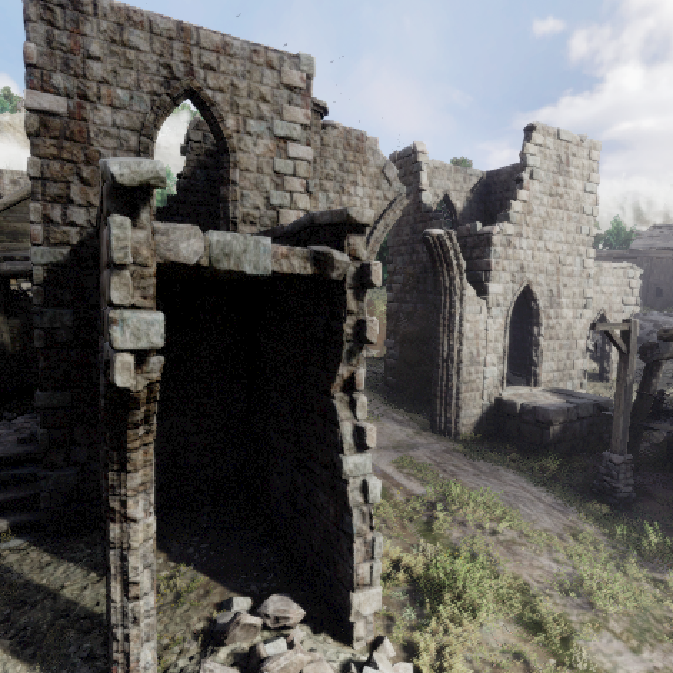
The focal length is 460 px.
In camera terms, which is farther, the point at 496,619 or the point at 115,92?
the point at 115,92

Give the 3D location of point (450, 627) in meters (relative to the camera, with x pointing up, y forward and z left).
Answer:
(-4.73, 7.40, -1.86)

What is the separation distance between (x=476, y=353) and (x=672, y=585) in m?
8.43

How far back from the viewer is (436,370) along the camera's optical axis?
15.3m

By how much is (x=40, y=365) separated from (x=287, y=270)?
6280 mm

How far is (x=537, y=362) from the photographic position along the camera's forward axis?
685 inches

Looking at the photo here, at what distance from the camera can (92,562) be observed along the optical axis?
879 cm

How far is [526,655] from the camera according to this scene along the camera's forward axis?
7068 mm

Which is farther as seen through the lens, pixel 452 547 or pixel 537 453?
pixel 537 453

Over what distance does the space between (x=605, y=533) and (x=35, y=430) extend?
46.7 feet

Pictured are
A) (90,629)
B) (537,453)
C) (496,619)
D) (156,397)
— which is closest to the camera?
(156,397)

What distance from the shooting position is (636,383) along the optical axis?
21.6 m

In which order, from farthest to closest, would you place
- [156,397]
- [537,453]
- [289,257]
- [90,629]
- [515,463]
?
[537,453] → [515,463] → [90,629] → [289,257] → [156,397]

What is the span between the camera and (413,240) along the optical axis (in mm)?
19226

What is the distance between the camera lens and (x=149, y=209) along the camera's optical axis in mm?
4752

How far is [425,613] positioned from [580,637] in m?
2.46

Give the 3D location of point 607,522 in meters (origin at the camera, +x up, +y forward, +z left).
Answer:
(-4.43, 10.88, -6.50)

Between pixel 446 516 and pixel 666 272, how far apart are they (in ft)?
157

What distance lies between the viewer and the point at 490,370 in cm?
1612

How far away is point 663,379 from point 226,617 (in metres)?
23.1

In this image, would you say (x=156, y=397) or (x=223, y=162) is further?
(x=223, y=162)

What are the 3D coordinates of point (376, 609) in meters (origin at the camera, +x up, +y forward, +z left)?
(-4.21, 7.06, -0.62)

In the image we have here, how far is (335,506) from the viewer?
24.2ft
